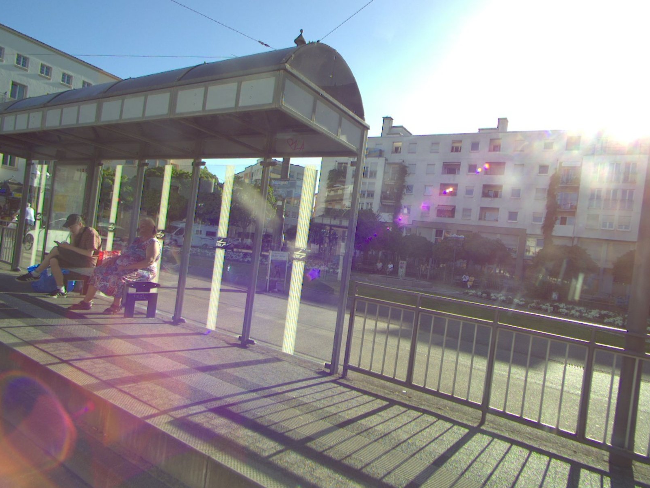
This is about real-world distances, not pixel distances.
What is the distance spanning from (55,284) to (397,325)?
6.95 meters

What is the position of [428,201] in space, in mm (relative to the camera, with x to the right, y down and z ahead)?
(14170, -5607, 54203)

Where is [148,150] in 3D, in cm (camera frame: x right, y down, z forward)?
(-270, -138, 635)

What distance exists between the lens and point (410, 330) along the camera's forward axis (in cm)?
947

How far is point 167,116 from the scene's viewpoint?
386 centimetres

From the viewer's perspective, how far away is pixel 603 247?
140 ft

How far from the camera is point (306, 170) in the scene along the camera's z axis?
460 cm

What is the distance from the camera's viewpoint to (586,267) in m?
32.8

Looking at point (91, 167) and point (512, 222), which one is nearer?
point (91, 167)

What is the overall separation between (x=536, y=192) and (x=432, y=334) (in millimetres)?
44818

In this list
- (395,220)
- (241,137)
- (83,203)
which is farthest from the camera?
(395,220)

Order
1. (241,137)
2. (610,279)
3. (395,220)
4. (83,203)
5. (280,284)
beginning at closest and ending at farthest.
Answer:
(241,137)
(83,203)
(280,284)
(610,279)
(395,220)

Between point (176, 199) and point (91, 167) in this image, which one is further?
point (176, 199)

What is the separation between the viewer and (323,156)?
14.6 ft

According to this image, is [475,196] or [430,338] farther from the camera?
[475,196]

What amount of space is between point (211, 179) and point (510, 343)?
45804mm

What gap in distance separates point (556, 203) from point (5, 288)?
50422mm

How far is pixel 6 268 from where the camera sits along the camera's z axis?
8856mm

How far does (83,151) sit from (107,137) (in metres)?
0.90

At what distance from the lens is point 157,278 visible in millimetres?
5969

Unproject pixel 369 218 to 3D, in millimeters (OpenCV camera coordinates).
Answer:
(4285, -2266, 38143)

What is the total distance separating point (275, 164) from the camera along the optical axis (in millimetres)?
4862

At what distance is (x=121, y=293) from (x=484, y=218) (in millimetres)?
52172
